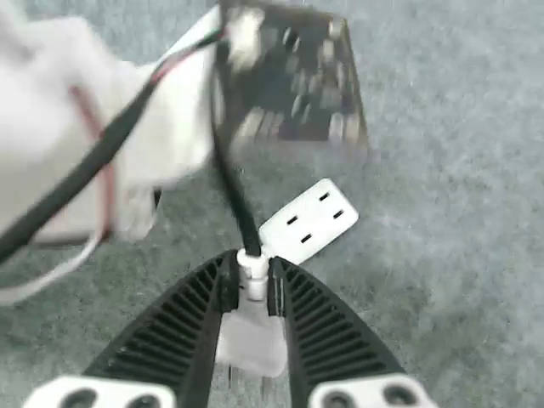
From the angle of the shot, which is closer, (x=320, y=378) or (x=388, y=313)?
(x=320, y=378)

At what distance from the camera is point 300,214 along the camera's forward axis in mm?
210

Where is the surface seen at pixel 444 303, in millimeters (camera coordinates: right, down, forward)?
(101, 59, 222)

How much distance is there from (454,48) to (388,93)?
5.7 cm

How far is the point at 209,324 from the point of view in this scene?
0.332 ft

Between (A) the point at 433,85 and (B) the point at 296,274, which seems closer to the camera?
(B) the point at 296,274

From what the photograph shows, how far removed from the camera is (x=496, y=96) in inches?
9.95

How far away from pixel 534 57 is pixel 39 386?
1.171 feet

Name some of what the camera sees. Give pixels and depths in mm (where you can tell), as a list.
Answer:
- white outlet socket [307, 222]: 209 mm
- white two-prong plug [248, 337]

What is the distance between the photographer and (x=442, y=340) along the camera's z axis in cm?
21.7

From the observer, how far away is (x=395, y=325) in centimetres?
21.7

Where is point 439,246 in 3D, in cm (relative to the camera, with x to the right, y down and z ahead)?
(10.1, 2.8, 22.9)

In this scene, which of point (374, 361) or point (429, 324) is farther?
point (429, 324)

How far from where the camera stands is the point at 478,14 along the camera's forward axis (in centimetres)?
26.3

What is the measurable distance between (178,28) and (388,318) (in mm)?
224

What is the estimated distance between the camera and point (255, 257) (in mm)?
135

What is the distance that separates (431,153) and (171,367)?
211 millimetres

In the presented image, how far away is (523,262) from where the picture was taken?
0.231 meters
